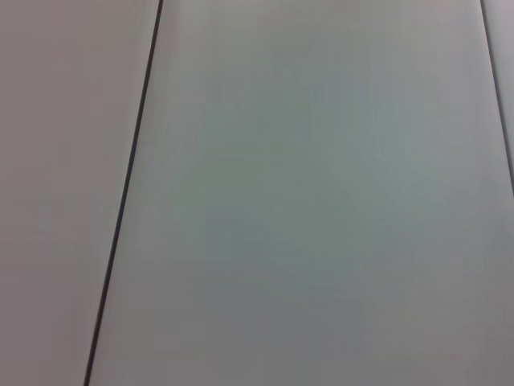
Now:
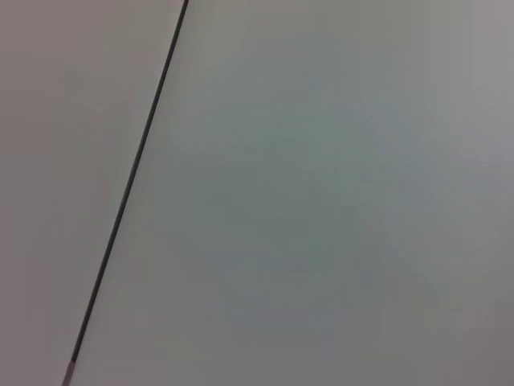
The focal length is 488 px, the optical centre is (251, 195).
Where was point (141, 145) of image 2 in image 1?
[109, 262]
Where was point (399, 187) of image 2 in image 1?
[368, 264]
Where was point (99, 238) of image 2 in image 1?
[76, 368]
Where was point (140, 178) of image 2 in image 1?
[111, 296]
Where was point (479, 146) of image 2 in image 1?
[435, 213]
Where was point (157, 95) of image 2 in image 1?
[119, 209]
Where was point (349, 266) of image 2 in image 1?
[334, 353]
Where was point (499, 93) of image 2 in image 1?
[444, 160]
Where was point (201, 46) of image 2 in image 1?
[158, 155]
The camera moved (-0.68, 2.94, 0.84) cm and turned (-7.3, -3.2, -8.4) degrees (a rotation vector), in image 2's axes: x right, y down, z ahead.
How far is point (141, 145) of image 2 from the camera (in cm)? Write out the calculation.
Same point in image 1: (109, 262)
Lens distortion: small
With the camera's turn undone = (109, 262) rotated by (7.3, 3.2, 8.4) degrees = (135, 180)
Disparity in y = 180 - 145 = 35 px
Pixels from centre = 180 - 195 = -15 px
Depth = (focal length · move down - pixels from centre · move ahead) / disparity = (488 · 2.94 - (-15) · 0.84) / 35 = (1434.72 - (-12.6)) / 35 = 1447.32 / 35 = 41.4 cm
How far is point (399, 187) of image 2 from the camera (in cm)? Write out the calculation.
Same point in image 1: (368, 264)
Lens distortion: small
With the camera's turn undone = (368, 264) rotated by (7.3, 3.2, 8.4) degrees = (389, 220)
Disparity in y = 220 - 187 = 33 px
Pixels from centre = 220 - 195 = 25 px
Depth = (focal length · move down - pixels from centre · move ahead) / disparity = (488 · 2.94 - 25 · 0.84) / 33 = (1434.72 - 21) / 33 = 1413.72 / 33 = 42.8 cm
